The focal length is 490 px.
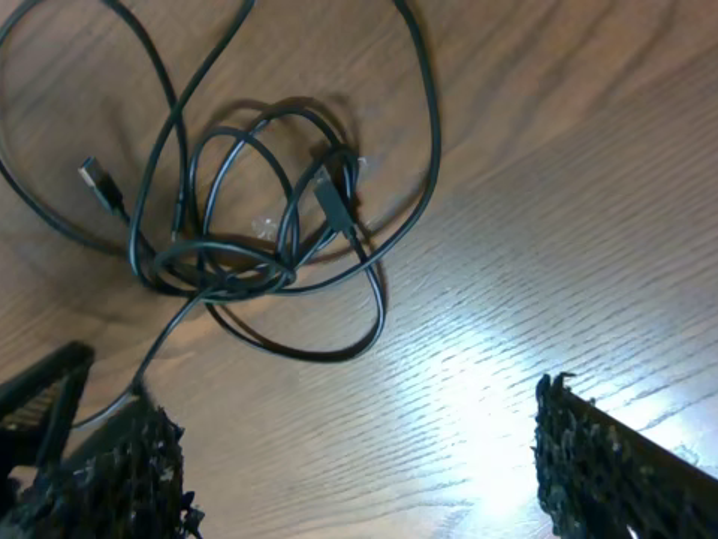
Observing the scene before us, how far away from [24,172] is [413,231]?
27.6cm

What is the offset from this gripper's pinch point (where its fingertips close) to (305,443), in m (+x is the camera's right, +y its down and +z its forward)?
(-0.034, 0.088, 0.245)

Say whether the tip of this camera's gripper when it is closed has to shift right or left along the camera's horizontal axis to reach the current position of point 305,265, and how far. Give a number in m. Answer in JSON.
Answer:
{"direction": "left", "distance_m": 0.029}

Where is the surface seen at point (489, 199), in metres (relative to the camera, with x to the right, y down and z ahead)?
(0.068, -0.036, 0.255)

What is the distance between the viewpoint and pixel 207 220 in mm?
302

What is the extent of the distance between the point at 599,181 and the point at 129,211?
282 mm

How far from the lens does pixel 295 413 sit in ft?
1.095

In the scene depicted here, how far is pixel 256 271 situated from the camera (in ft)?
0.999

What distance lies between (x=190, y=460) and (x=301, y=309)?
172 mm

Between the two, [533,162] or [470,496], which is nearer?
[533,162]

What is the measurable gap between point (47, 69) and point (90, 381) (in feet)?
0.755

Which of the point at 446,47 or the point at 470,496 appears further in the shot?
the point at 470,496

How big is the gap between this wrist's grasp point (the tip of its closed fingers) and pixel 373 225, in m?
0.191

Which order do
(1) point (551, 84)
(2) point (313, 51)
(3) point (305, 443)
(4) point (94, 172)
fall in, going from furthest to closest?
(3) point (305, 443) > (4) point (94, 172) > (2) point (313, 51) > (1) point (551, 84)

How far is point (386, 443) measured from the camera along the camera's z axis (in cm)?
32.1

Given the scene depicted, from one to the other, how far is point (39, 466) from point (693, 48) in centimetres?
37.7

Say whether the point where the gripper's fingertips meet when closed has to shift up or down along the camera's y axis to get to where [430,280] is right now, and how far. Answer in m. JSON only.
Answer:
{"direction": "up", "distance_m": 0.028}

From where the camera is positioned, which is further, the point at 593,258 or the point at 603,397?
the point at 603,397

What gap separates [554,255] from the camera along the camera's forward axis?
25.5 centimetres

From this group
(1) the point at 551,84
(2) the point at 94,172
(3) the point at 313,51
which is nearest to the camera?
(1) the point at 551,84

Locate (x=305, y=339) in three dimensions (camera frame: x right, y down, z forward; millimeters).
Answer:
(-34, 45, 312)

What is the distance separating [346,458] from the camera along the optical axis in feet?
1.095

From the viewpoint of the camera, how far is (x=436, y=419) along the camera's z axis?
30.5cm

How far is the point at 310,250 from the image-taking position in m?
0.288

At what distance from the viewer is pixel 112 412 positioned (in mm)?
383

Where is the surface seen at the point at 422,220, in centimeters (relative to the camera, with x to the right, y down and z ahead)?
(3.5, -2.7, 26.8)

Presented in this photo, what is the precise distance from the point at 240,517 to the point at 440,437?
0.186 metres
